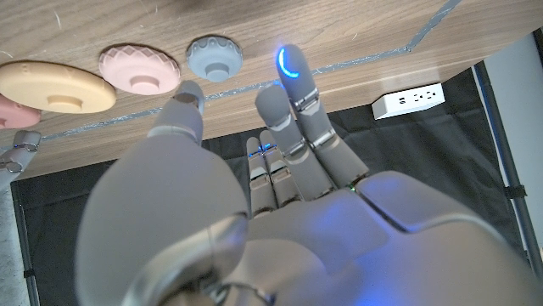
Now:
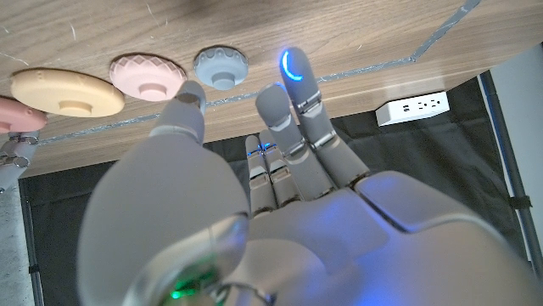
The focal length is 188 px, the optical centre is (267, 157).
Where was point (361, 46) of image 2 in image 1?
[357, 35]
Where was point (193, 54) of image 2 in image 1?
[186, 45]
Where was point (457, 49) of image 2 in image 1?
[452, 38]
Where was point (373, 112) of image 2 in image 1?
[370, 105]
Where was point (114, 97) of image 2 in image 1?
[105, 91]
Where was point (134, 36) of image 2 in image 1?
[123, 25]
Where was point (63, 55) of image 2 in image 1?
[49, 46]
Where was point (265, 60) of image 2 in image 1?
[260, 51]
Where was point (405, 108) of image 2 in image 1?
[402, 100]
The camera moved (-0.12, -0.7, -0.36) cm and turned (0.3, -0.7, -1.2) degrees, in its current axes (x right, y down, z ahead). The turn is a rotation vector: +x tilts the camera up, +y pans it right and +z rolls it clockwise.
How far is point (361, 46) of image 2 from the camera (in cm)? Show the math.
Match in image 1: (357, 35)
Lens distortion: small, but non-square pixels can throw off triangulation
Estimated depth ≈ 23.2 cm
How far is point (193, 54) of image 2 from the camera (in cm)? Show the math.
Match in image 1: (186, 45)
Lens distortion: small, but non-square pixels can throw off triangulation
Estimated depth ≈ 20.0 cm
